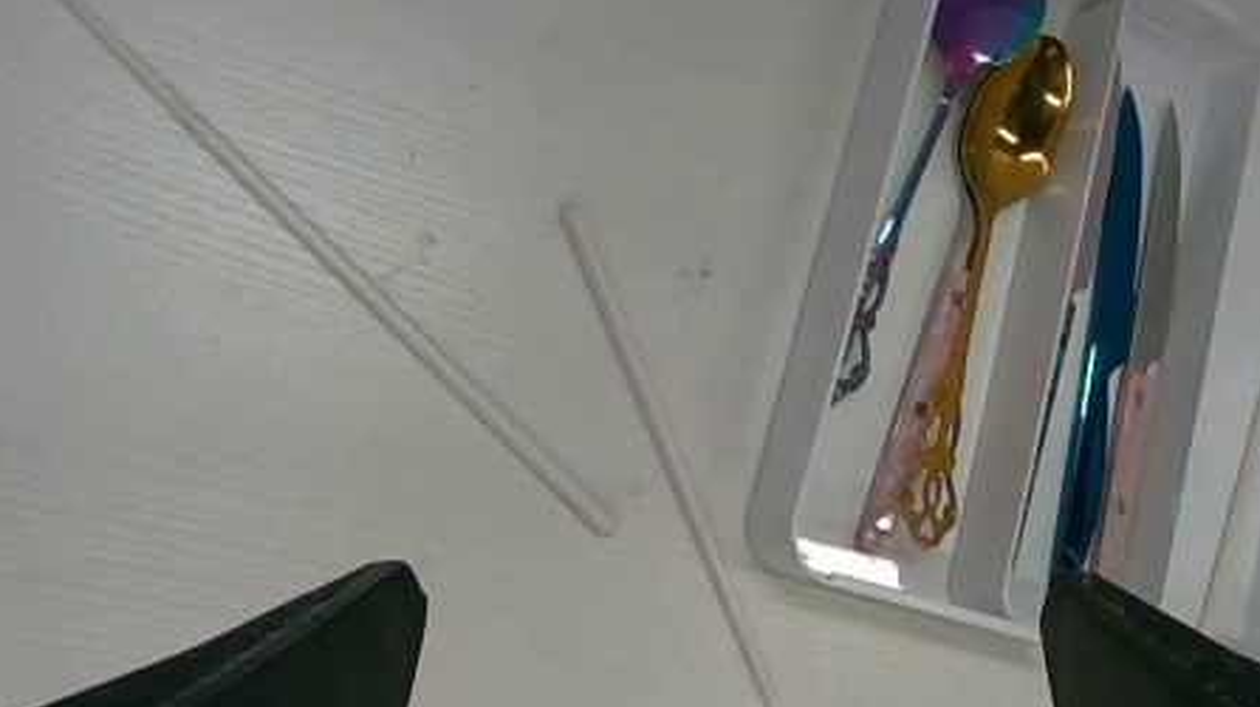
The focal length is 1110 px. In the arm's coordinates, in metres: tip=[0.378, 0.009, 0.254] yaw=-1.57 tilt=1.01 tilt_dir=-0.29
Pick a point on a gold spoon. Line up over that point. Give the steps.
Gold spoon: pixel (1015, 123)
Going straight down, the gripper lands at: (454, 557)
Error right in the picture ≈ 0.196 m
Error up in the picture ≈ 0.164 m
Picture right, in the arm's axes = (cos(yaw), sin(yaw)) = (cos(-1.57), sin(-1.57)) = (0.001, -1.000)
Picture up, in the arm's axes = (-sin(yaw), cos(yaw)) = (1.000, 0.001)
Move = error right * picture right + error up * picture up = 0.196 * (0.001, -1.000) + 0.164 * (1.000, 0.001) = (0.164, -0.196) m
New position = tip + move = (0.378, 0.009) + (0.164, -0.196) = (0.542, -0.187) m
Length of the move = sqrt(0.164^2 + (-0.196)^2) = 0.256 m
Lined up to begin with (within 0.02 m)? 0.256 >= 0.02, so no
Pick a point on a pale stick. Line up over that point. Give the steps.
Pale stick: pixel (185, 114)
Going straight down, the gripper lands at: (454, 557)
Error right in the picture ≈ -0.084 m
Error up in the picture ≈ 0.132 m
Picture right, in the arm's axes = (cos(yaw), sin(yaw)) = (cos(-1.57), sin(-1.57)) = (0.001, -1.000)
Picture up, in the arm's axes = (-sin(yaw), cos(yaw)) = (1.000, 0.001)
Move = error right * picture right + error up * picture up = -0.084 * (0.001, -1.000) + 0.132 * (1.000, 0.001) = (0.132, 0.084) m
New position = tip + move = (0.378, 0.009) + (0.132, 0.084) = (0.510, 0.093) m
Length of the move = sqrt(0.132^2 + 0.084^2) = 0.156 m
Lined up to begin with (within 0.02 m)? 0.156 >= 0.02, so no
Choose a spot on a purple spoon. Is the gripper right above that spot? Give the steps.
Purple spoon: pixel (995, 1)
Going straight down, the gripper lands at: (454, 557)
Error right in the picture ≈ 0.188 m
Error up in the picture ≈ 0.211 m
Picture right, in the arm's axes = (cos(yaw), sin(yaw)) = (cos(-1.57), sin(-1.57)) = (0.001, -1.000)
Picture up, in the arm's axes = (-sin(yaw), cos(yaw)) = (1.000, 0.001)
Move = error right * picture right + error up * picture up = 0.188 * (0.001, -1.000) + 0.211 * (1.000, 0.001) = (0.211, -0.188) m
New position = tip + move = (0.378, 0.009) + (0.211, -0.188) = (0.589, -0.179) m
Length of the move = sqrt(0.211^2 + (-0.188)^2) = 0.283 m
Lined up (within 0.02 m)? 0.283 >= 0.02, so no
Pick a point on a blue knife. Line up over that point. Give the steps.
Blue knife: pixel (1114, 270)
Going straight down, the gripper lands at: (454, 557)
Error right in the picture ≈ 0.261 m
Error up in the picture ≈ 0.119 m
Picture right, in the arm's axes = (cos(yaw), sin(yaw)) = (cos(-1.57), sin(-1.57)) = (0.001, -1.000)
Picture up, in the arm's axes = (-sin(yaw), cos(yaw)) = (1.000, 0.001)
Move = error right * picture right + error up * picture up = 0.261 * (0.001, -1.000) + 0.119 * (1.000, 0.001) = (0.119, -0.261) m
New position = tip + move = (0.378, 0.009) + (0.119, -0.261) = (0.497, -0.252) m
Length of the move = sqrt(0.119^2 + (-0.261)^2) = 0.287 m
Lined up to begin with (within 0.02 m)? 0.287 >= 0.02, so no
